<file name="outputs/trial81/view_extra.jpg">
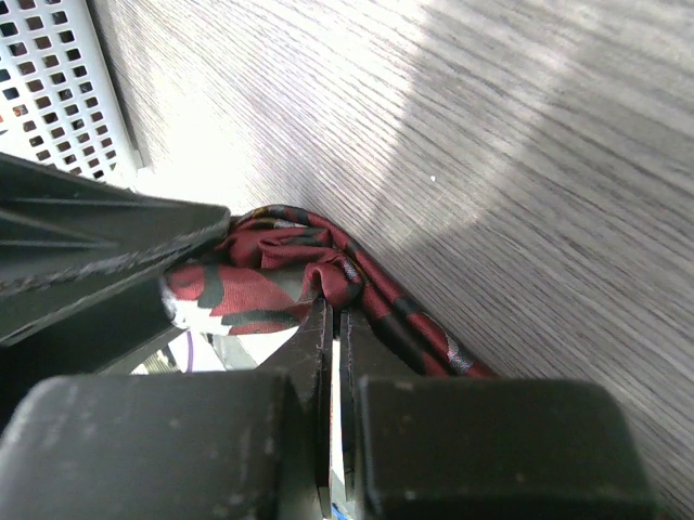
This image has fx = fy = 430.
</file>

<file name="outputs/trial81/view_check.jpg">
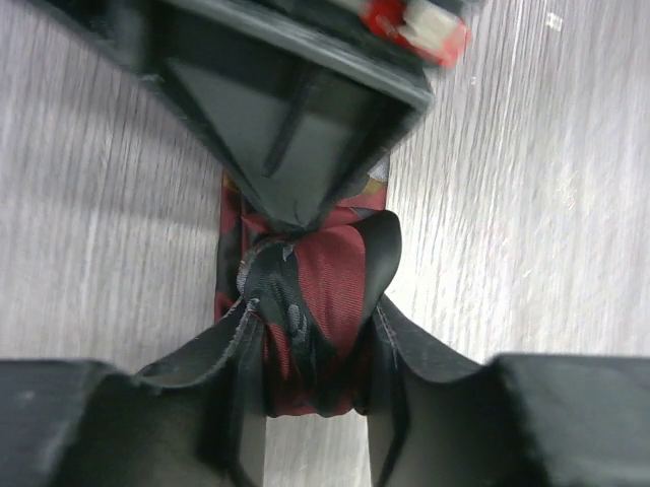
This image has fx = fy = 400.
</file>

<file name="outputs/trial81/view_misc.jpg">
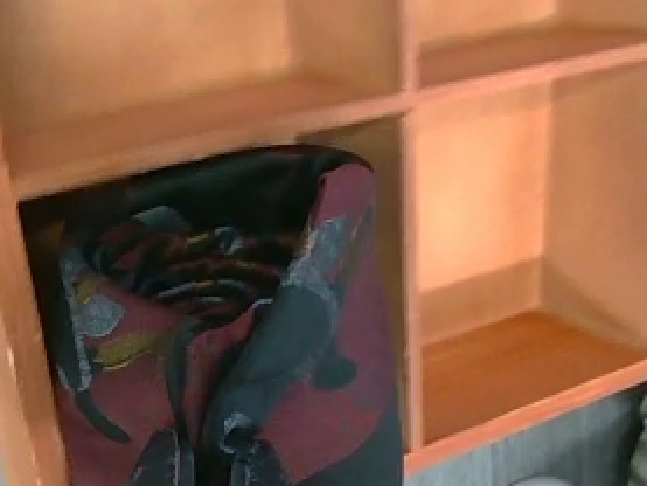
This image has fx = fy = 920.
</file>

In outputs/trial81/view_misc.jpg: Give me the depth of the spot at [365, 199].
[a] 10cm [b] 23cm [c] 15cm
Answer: c
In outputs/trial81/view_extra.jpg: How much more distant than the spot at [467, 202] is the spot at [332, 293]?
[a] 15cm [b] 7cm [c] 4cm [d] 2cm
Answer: c
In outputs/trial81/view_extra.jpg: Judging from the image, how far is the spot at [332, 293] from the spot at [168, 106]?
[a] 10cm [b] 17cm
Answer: b
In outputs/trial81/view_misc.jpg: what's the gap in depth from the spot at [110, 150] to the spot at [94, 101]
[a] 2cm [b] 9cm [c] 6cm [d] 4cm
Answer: d
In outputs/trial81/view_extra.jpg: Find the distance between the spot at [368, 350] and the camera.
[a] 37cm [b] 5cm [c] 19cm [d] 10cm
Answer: d
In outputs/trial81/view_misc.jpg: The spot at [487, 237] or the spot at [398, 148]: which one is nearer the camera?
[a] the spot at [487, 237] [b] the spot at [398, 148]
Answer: b
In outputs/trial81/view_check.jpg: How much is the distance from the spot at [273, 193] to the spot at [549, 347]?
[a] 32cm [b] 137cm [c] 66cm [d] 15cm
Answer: d
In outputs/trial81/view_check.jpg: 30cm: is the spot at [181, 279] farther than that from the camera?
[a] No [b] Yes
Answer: a
